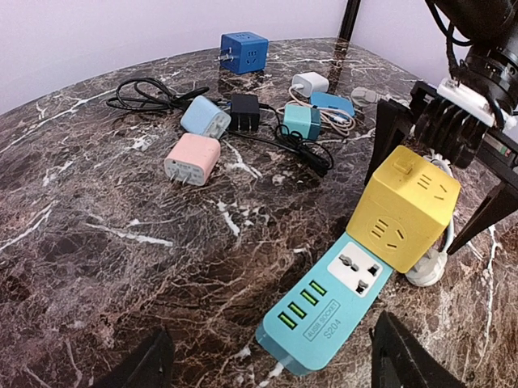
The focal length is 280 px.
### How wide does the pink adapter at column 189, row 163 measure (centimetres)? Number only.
4.6

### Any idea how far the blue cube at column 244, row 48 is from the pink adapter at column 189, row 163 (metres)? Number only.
0.267

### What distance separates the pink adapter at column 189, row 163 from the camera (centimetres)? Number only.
24.2

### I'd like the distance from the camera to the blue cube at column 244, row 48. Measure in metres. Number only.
0.405

